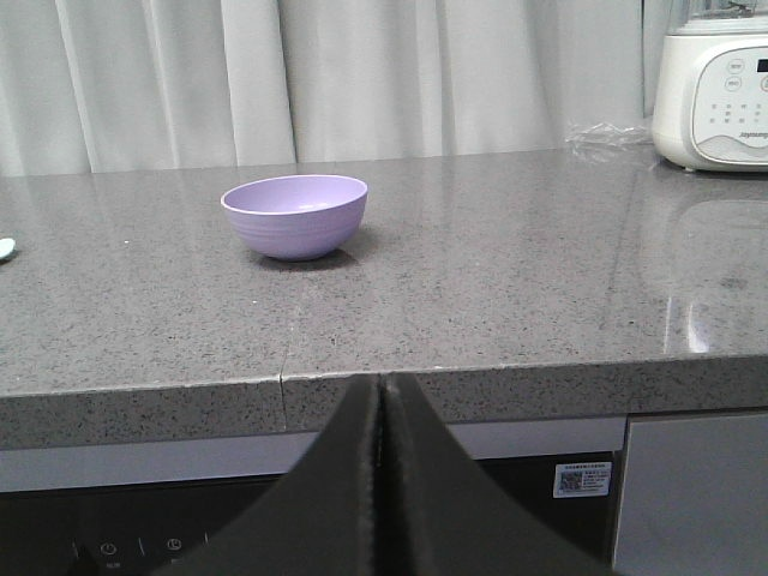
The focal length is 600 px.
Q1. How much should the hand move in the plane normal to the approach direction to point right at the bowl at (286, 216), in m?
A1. It's 0.08 m to the left and 0.06 m down in the gripper's frame.

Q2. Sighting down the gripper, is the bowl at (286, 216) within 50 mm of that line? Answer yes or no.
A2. no

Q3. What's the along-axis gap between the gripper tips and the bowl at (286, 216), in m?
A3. I'd say 0.37 m.

